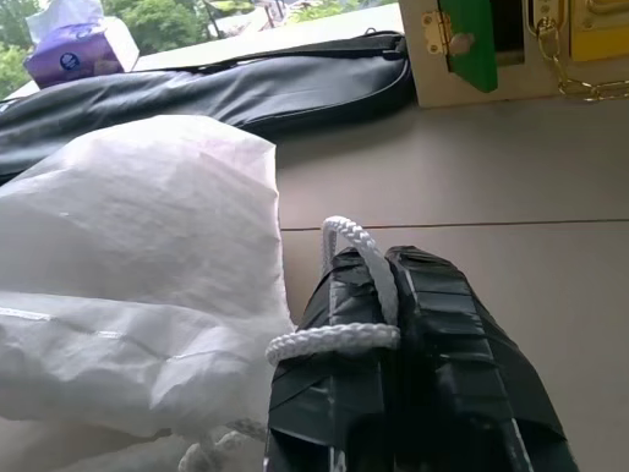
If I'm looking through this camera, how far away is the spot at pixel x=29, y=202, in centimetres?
16.8 centimetres
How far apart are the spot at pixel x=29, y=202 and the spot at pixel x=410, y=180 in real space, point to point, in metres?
0.198 metres
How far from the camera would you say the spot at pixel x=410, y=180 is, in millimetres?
290 millimetres
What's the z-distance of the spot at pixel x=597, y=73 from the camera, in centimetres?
28.5 centimetres
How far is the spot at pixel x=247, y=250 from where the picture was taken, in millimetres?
190 millimetres
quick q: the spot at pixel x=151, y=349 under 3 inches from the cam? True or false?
false
